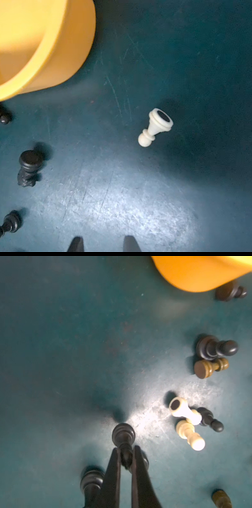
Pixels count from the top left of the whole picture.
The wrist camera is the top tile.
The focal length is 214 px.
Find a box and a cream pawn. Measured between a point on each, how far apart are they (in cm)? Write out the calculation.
Box: at (71, 41), depth ≈ 10.8 cm
Cream pawn: at (154, 125), depth ≈ 13.7 cm
Offset across the image ≈ 6.3 cm
Depth offset = 13.7 − 10.8 = 2.9 cm
Straight-line distance = √(offset across the image² + depth offset²) = √(6.3² + 2.9²) = 6.9 cm
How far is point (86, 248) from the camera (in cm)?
17.3
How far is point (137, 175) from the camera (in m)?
0.15
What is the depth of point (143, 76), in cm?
14.7
